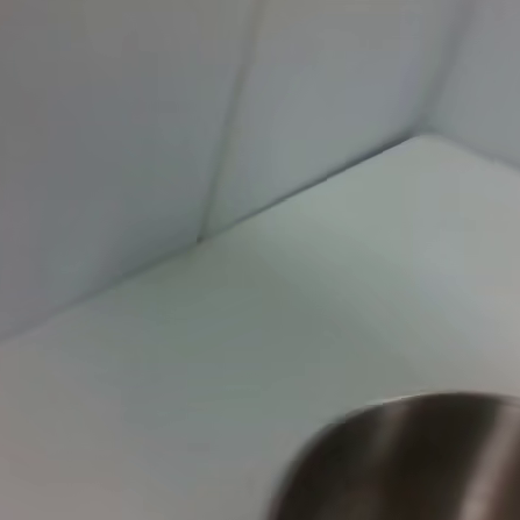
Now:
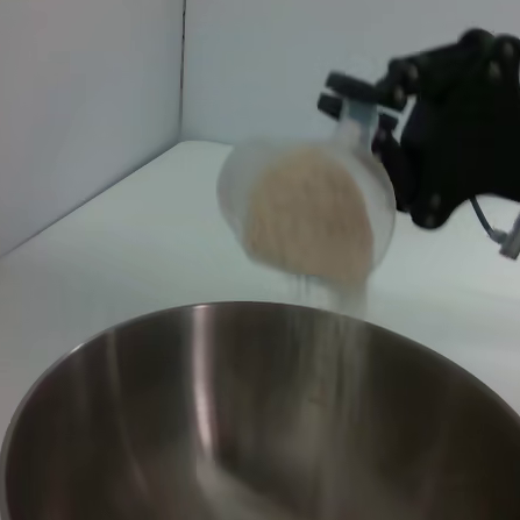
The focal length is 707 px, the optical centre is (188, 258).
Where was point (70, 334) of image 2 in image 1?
[285, 348]
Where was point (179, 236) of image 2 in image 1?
[413, 256]
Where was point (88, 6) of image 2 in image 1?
out of view
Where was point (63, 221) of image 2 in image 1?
[286, 205]
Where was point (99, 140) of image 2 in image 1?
[346, 122]
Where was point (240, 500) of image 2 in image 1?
out of view
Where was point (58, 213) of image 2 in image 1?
[283, 194]
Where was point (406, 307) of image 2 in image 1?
out of view
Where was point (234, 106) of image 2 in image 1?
[497, 111]
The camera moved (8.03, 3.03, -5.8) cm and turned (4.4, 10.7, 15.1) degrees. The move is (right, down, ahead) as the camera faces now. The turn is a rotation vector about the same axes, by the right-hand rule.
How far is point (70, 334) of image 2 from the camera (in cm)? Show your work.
Match in image 1: (285, 348)
Lens distortion: small
Corrected for the turn = (285, 348) rotated by (-4.4, -10.7, -15.1) degrees = (181, 391)
Parallax in x = 181 − 70 = 111 px
Pixels from centre = 181 − 188 = -7 px
Depth = (focal length × move right − pixels from centre × move ahead) ÷ parallax = (707 × 8.03 − (-7) × (-5.8)) ÷ 111 = (5677.21 − 40.6) ÷ 111 = 5636.61 ÷ 111 = 50.8 cm
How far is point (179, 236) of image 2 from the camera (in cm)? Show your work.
Match in image 1: (413, 256)
Lens distortion: small
Corrected for the turn = (413, 256) rotated by (-4.4, -10.7, -15.1) degrees = (275, 270)
Parallax in x = 275 − 179 = 96 px
Pixels from centre = 275 − 188 = 87 px
Depth = (focal length × move right − pixels from centre × move ahead) ÷ parallax = (707 × 8.03 − 87 × (-5.8)) ÷ 96 = (5677.21 − (-504.6)) ÷ 96 = 6181.81 ÷ 96 = 64.4 cm
